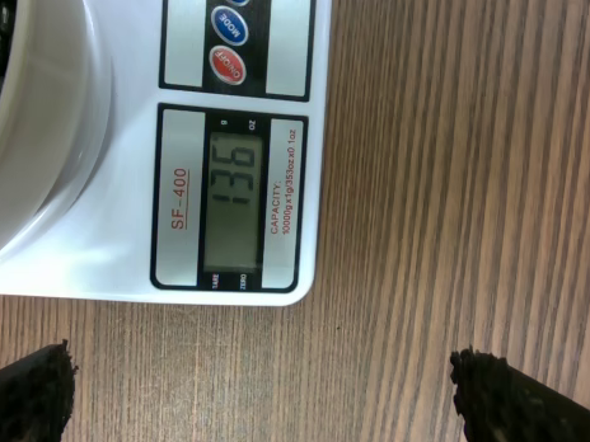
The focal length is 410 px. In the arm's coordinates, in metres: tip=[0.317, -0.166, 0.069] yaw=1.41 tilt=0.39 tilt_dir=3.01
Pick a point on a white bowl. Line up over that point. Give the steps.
White bowl: pixel (17, 193)
Where the gripper would land: (274, 301)
Gap right in the image ~ -0.052 m
Gap up in the image ~ 0.041 m
Image right, in the arm's axes = (cos(yaw), sin(yaw)) = (cos(1.41), sin(1.41)) = (0.160, 0.987)
Image up, in the arm's axes = (-sin(yaw), cos(yaw)) = (-0.987, 0.160)
Move = gap right * image right + gap up * image up = -0.052 * (0.160, 0.987) + 0.041 * (-0.987, 0.160) = (-0.049, -0.045) m
New position = tip + move = (0.317, -0.166) + (-0.049, -0.045) = (0.268, -0.211) m
Distance to move = sqrt((-0.049)**2 + (-0.045)**2) = 0.067 m
Already lined up (within 0.02 m)? 0.067 >= 0.02, so no
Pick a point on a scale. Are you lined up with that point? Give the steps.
Scale: pixel (187, 229)
Where the gripper would land: (274, 301)
Gap right in the image ~ -0.033 m
Gap up in the image ~ 0.028 m
Image right, in the arm's axes = (cos(yaw), sin(yaw)) = (cos(1.41), sin(1.41)) = (0.160, 0.987)
Image up, in the arm's axes = (-sin(yaw), cos(yaw)) = (-0.987, 0.160)
Move = gap right * image right + gap up * image up = -0.033 * (0.160, 0.987) + 0.028 * (-0.987, 0.160) = (-0.033, -0.028) m
New position = tip + move = (0.317, -0.166) + (-0.033, -0.028) = (0.284, -0.194) m
Distance to move = sqrt((-0.033)**2 + (-0.028)**2) = 0.043 m
Lined up (within 0.02 m)? 0.043 >= 0.02, so no
